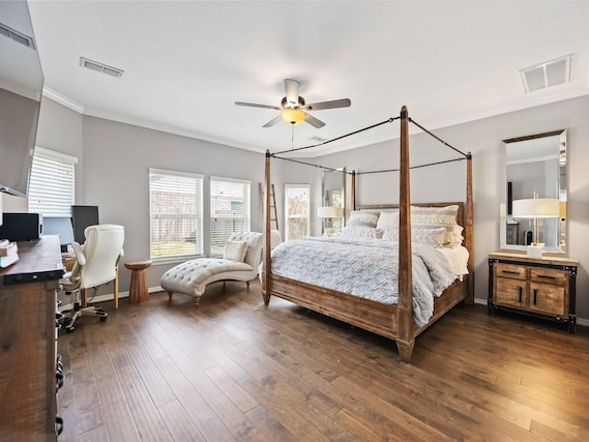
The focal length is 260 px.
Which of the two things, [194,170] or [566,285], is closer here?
[566,285]

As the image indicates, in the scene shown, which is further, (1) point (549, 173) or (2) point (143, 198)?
(2) point (143, 198)

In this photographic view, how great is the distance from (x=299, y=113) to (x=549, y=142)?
3147 millimetres

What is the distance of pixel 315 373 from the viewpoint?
6.89ft

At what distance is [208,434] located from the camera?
1512mm

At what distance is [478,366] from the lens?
2173mm

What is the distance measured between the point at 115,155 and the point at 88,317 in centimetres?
232

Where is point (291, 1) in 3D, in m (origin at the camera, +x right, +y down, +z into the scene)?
(-0.02, -1.57, 1.87)

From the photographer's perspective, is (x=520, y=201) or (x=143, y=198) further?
(x=143, y=198)

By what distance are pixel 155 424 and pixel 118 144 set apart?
3.91 metres

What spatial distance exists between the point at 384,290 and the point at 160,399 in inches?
76.7

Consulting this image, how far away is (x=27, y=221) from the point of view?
7.29 feet

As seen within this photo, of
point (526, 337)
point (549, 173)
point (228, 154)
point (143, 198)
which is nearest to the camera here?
point (526, 337)

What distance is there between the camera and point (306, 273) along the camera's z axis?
10.3ft

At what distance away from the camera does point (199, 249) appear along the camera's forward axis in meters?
5.01

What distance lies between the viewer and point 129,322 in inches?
122

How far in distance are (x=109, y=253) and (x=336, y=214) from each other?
153 inches

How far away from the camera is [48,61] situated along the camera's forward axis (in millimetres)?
2606

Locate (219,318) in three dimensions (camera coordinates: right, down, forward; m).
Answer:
(-0.92, 1.19, 3.22)

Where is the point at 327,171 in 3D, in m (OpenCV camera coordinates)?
(0.75, -1.12, 5.91)

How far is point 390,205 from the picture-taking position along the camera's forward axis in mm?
4782

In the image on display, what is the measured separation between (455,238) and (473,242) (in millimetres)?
469

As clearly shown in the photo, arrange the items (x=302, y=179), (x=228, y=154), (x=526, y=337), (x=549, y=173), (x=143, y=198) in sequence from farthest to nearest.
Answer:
(x=302, y=179)
(x=228, y=154)
(x=143, y=198)
(x=549, y=173)
(x=526, y=337)
